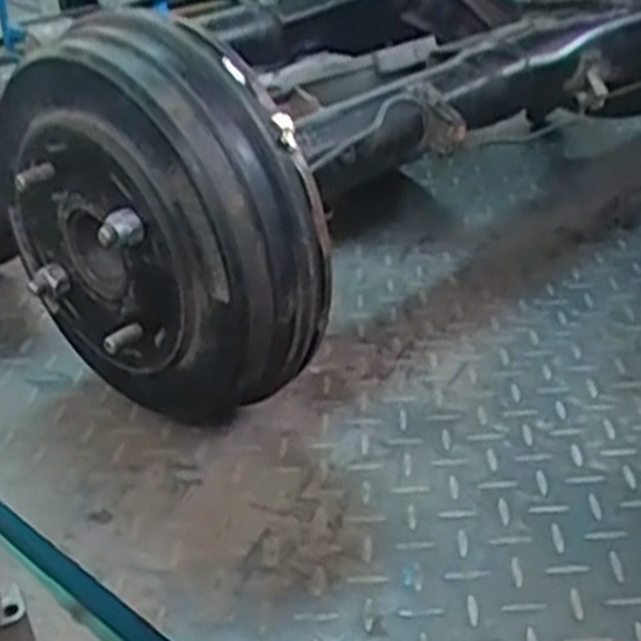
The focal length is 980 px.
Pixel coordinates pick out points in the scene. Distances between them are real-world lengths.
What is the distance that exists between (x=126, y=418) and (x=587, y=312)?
38.6 centimetres

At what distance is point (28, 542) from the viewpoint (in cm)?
61.5

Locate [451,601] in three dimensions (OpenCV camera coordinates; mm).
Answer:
(70, 150, 521)

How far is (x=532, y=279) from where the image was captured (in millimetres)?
892

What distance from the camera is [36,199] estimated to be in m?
0.664

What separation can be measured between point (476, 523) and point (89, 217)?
12.10 inches

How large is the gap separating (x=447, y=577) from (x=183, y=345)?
0.218 metres

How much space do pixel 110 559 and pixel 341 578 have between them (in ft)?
0.443

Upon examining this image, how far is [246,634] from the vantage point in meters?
0.507

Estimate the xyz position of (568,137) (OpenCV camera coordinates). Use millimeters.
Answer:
(303, -224, 1209)

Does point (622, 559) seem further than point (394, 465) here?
No

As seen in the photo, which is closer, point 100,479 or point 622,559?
point 622,559

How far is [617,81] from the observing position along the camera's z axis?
1.123 metres

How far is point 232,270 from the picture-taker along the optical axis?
0.566 meters

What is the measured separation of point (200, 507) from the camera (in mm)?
609

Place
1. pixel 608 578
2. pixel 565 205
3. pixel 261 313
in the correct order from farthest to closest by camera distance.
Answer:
pixel 565 205 > pixel 261 313 > pixel 608 578

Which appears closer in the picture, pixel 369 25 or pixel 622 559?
pixel 622 559

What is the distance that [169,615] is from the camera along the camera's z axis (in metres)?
0.521

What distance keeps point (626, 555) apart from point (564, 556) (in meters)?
0.034

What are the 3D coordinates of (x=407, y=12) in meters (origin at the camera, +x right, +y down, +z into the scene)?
(0.113, -0.400, 1.293)

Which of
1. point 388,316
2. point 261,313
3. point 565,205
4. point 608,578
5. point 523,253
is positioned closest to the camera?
point 608,578

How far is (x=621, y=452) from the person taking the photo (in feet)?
2.062

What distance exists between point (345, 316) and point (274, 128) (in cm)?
29.0
